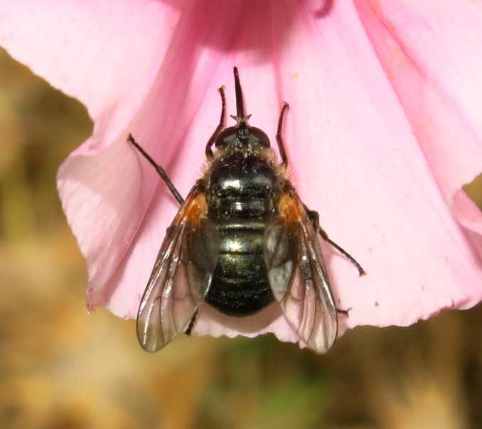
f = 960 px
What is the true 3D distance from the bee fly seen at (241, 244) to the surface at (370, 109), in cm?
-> 0.9 cm
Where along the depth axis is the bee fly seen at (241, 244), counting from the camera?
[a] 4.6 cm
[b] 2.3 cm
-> [a]
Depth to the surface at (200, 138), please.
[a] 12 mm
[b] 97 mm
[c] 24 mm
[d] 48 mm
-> [d]
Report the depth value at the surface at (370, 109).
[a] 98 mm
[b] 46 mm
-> [b]
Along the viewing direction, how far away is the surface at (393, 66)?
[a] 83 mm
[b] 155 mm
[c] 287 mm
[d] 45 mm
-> [d]
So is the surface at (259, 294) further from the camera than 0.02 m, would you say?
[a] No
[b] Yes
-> [b]
